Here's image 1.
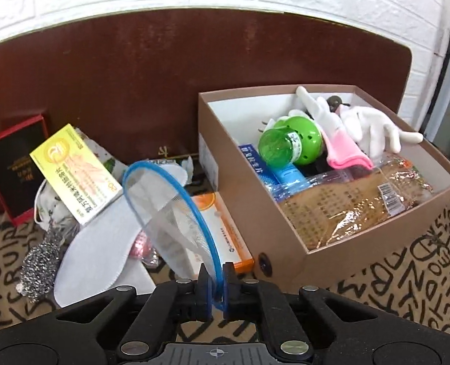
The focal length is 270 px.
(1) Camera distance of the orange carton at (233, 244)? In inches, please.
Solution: 11.5 inches
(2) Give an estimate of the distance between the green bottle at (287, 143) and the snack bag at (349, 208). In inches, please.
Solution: 3.7 inches
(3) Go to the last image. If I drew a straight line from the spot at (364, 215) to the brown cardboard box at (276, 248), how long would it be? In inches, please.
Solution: 4.4 inches
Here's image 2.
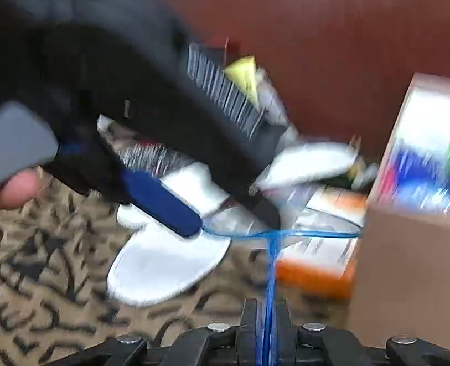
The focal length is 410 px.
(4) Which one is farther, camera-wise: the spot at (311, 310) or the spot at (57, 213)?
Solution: The spot at (57, 213)
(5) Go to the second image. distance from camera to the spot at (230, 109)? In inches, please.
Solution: 4.9 inches
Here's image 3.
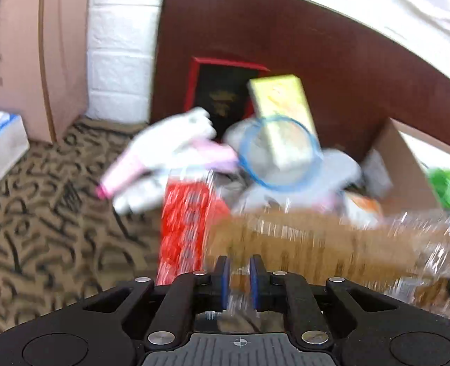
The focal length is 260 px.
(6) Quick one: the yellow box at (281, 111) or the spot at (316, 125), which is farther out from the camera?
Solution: The spot at (316, 125)
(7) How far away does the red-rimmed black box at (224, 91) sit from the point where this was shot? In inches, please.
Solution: 13.6 inches
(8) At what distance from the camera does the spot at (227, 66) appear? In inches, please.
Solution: 12.4 inches
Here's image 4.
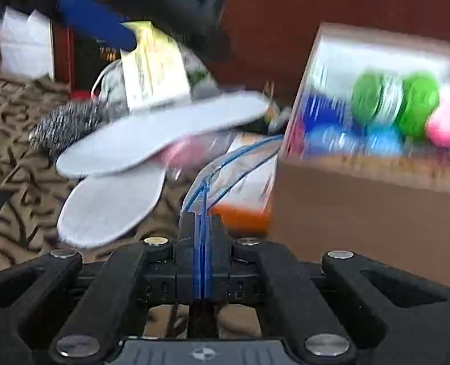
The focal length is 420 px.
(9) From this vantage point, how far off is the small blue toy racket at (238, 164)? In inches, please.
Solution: 15.2 inches
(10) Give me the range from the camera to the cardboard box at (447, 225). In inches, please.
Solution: 8.7 inches
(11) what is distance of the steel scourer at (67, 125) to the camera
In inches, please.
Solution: 15.8 inches
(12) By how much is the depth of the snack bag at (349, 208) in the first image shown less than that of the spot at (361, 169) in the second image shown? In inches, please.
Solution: 6.0 inches
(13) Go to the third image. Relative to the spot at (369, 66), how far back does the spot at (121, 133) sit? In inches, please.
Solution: 2.5 inches
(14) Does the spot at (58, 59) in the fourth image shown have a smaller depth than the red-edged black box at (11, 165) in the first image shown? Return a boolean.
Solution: False
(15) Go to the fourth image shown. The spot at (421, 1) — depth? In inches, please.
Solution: 15.3 inches
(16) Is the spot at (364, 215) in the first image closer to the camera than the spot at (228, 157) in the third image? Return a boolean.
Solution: True
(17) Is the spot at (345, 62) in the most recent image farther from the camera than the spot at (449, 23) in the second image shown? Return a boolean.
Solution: True
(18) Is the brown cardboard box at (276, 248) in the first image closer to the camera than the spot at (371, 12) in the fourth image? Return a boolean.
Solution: True
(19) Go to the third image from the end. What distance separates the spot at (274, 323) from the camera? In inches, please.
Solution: 4.3 inches
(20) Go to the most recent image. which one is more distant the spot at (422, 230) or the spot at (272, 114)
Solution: The spot at (272, 114)
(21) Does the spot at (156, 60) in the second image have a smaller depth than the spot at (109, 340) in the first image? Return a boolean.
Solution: False
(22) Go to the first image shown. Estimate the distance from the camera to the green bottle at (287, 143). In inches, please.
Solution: 11.2 inches
